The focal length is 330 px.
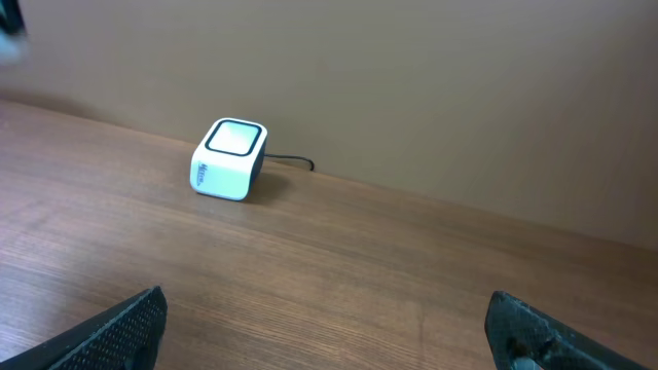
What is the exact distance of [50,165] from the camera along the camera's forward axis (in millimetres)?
497

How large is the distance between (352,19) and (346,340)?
0.462m

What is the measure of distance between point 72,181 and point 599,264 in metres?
0.797

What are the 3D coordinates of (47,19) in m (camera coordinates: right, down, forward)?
(-0.523, -0.310, 0.622)

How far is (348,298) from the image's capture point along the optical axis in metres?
0.356

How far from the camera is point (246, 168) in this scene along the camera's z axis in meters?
0.479

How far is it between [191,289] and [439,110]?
1.502 ft

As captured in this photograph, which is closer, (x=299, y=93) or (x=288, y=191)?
(x=288, y=191)

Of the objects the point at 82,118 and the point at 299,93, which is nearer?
the point at 299,93

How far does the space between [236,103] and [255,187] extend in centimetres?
18.2

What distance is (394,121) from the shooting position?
582mm

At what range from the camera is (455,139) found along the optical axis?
1.882ft

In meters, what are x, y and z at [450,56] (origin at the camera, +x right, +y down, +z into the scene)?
(0.197, -0.201, 0.522)

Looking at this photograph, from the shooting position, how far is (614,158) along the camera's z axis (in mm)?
538

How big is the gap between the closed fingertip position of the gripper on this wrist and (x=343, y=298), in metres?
0.275

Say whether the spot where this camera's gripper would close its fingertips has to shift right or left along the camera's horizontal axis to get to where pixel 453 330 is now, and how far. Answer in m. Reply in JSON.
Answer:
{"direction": "right", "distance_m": 0.132}

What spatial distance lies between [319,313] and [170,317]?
137 millimetres

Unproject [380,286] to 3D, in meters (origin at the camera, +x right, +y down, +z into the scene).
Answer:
(0.063, 0.118, 0.384)

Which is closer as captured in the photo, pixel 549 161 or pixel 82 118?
pixel 549 161

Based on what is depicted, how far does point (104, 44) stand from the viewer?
623mm

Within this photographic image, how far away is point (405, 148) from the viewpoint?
0.597 meters

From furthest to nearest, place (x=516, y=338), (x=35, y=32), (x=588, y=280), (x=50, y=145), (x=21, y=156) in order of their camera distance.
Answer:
1. (x=35, y=32)
2. (x=50, y=145)
3. (x=21, y=156)
4. (x=588, y=280)
5. (x=516, y=338)

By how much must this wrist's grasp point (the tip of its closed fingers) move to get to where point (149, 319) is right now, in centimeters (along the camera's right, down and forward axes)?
(-4.6, 0.1, -0.8)

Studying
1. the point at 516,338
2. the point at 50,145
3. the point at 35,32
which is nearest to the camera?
the point at 516,338

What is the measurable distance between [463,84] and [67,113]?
2.575 feet

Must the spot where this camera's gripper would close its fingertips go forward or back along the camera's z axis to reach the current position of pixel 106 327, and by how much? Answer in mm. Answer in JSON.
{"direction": "back", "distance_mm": 24}

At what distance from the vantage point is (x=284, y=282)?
362 millimetres
